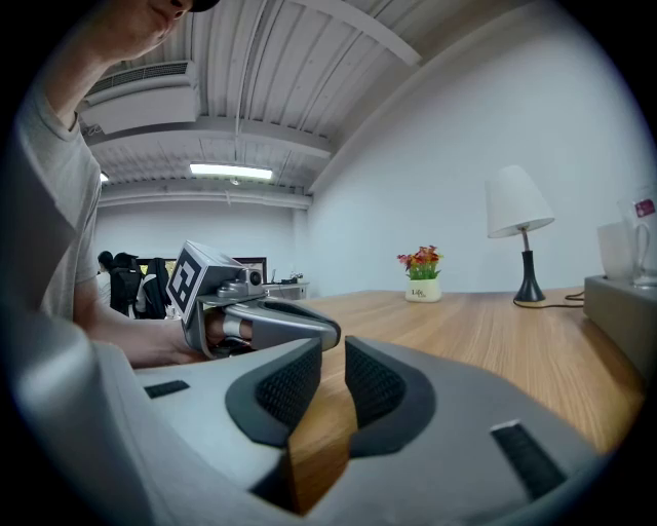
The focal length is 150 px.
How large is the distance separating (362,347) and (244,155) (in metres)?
3.170

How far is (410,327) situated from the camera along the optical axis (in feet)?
0.935

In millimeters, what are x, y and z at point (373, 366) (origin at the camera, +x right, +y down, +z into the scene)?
(24, 58, 75)

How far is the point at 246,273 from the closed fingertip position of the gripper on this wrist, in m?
0.113

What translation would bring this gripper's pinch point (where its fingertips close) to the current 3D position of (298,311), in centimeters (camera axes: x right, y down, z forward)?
(-2.3, -0.5, 3.5)

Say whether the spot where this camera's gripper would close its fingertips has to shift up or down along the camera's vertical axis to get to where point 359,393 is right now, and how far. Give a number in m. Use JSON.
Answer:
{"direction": "down", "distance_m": 0.036}

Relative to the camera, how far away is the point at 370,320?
0.365 metres

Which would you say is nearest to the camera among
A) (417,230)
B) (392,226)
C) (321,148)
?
(417,230)

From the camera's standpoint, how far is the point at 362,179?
1.739 metres

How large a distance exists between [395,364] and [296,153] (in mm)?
3050

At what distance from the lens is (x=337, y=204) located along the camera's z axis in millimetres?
2243

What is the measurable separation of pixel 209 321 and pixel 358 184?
202.8 centimetres

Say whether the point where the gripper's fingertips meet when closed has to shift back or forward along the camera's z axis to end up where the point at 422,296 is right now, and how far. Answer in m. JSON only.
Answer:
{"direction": "forward", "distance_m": 0.366}

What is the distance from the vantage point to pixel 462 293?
0.509 meters

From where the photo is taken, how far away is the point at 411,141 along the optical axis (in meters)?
1.135

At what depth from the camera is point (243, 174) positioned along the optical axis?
6.286 feet

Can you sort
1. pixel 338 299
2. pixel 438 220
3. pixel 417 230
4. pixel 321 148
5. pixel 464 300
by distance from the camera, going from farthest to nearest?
pixel 321 148 > pixel 417 230 > pixel 438 220 > pixel 338 299 > pixel 464 300

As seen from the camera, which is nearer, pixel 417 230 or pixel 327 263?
pixel 417 230

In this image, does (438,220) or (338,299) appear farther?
(438,220)

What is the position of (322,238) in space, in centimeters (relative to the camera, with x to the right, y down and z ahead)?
(-11.9, -38.4, 263.4)

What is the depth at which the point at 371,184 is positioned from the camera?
1633mm

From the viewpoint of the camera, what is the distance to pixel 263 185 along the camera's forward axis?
9.892 ft

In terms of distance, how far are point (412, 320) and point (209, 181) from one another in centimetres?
371.2

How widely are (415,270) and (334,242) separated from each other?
1.863 metres

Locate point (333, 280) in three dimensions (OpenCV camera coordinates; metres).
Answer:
(0.051, 0.303, 2.357)

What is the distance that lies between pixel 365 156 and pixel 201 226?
325.1 cm

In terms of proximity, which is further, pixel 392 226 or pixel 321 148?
pixel 321 148
